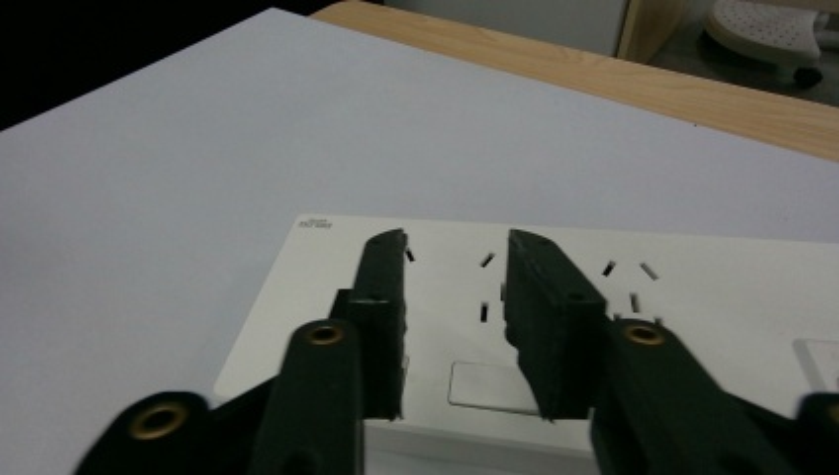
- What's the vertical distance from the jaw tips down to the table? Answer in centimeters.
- 6.6 cm
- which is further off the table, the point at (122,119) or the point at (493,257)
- The point at (493,257)
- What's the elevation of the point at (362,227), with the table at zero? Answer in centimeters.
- 2.5 cm
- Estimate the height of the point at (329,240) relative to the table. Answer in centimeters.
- 2.5 cm
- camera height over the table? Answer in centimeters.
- 15.4 cm
